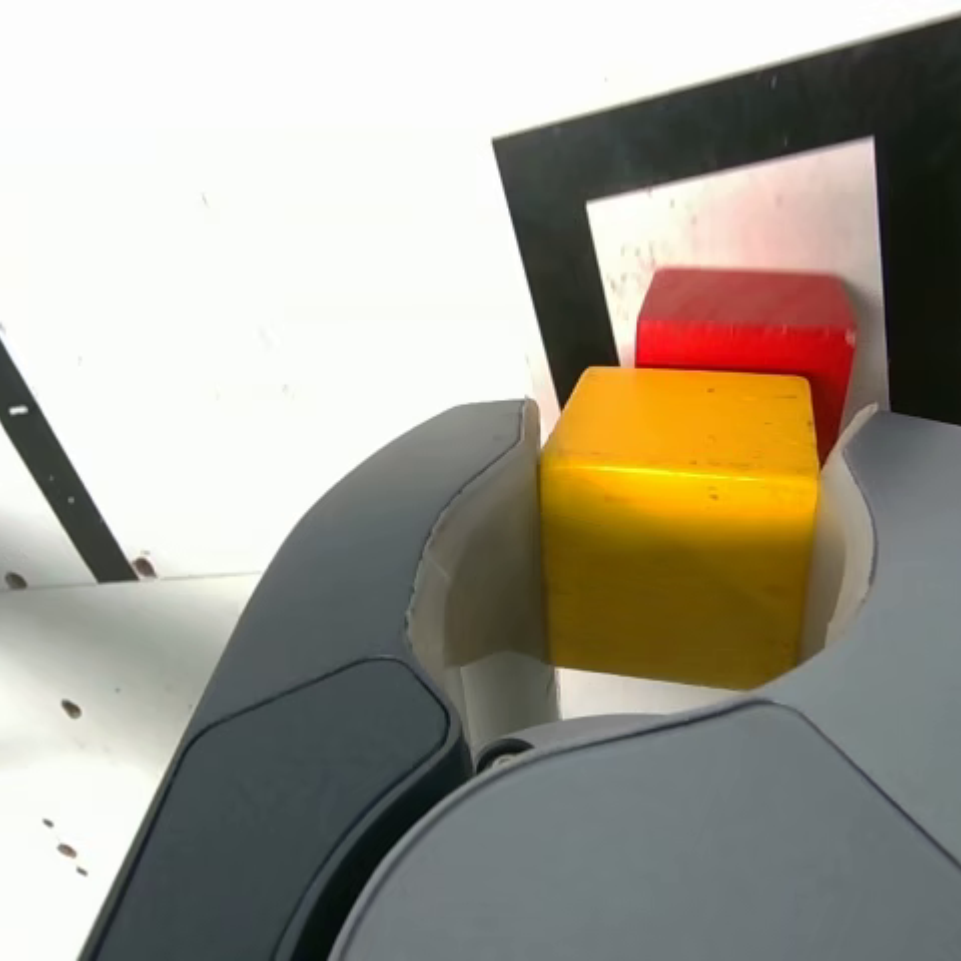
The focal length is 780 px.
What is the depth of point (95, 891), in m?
0.41
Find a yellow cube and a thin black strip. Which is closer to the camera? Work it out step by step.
Yellow cube: pixel (675, 471), depth ~ 10.6 cm
Thin black strip: pixel (71, 495), depth ~ 26.6 cm
Compare the depths: 10.6 < 26.6
Closer: yellow cube
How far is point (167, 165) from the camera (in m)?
0.20
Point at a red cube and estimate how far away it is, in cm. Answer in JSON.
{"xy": [755, 321], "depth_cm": 14.3}
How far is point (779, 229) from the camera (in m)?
0.17
